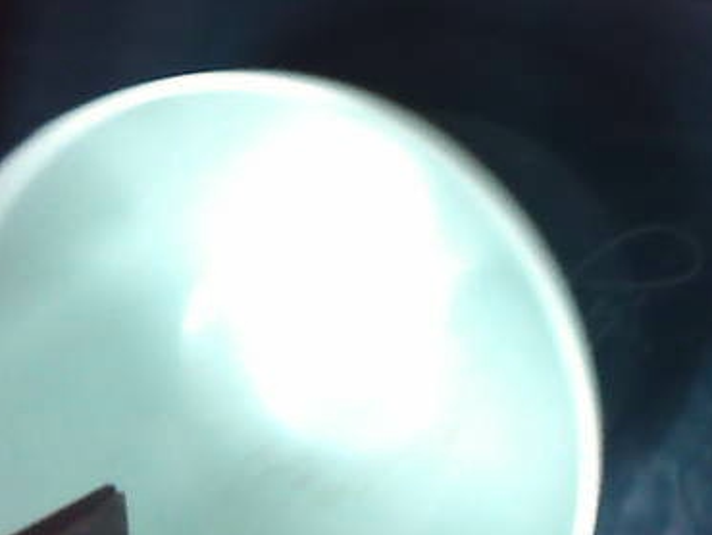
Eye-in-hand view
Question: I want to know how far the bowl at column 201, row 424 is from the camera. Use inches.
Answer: Maybe 8.2 inches.

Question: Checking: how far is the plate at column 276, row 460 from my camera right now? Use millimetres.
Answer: It's 206 millimetres away.

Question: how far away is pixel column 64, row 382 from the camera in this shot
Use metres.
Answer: Estimated at 0.178 metres.

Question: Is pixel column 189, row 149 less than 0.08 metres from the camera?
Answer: no

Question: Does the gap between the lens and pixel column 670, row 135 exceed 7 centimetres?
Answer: yes

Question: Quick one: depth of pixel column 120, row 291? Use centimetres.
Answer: Roughly 18.0 centimetres.

